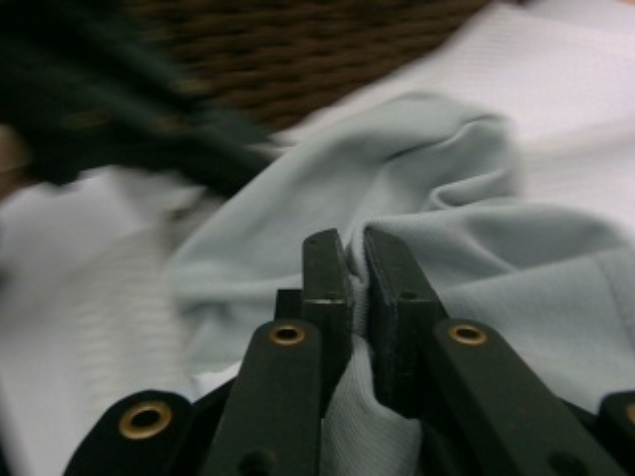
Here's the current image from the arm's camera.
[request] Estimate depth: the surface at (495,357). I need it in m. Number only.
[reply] 0.068
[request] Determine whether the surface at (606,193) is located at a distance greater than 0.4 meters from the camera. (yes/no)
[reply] no
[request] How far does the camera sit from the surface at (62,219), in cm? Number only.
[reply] 23.8
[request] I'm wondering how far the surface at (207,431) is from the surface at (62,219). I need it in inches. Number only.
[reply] 8.6
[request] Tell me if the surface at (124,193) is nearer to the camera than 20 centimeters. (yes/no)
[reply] no
